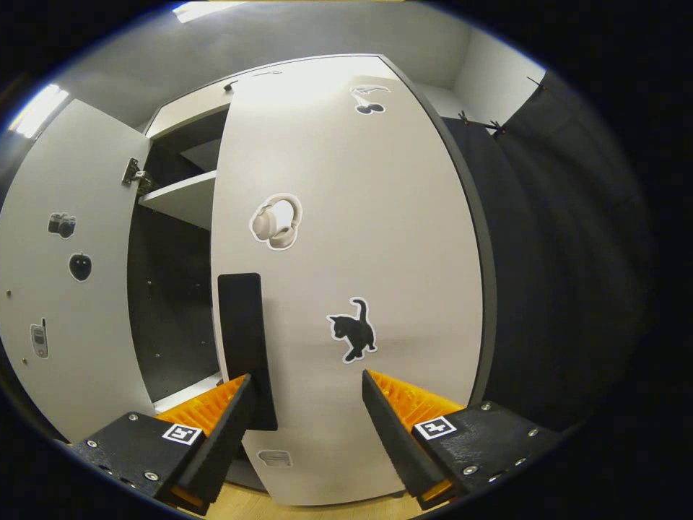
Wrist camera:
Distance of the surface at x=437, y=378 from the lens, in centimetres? 17.6
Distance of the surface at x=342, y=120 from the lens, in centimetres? 22.4
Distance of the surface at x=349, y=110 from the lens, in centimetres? 22.8
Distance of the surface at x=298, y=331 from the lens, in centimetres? 18.6
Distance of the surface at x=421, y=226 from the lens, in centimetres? 20.0
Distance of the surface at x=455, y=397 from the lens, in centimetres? 17.2
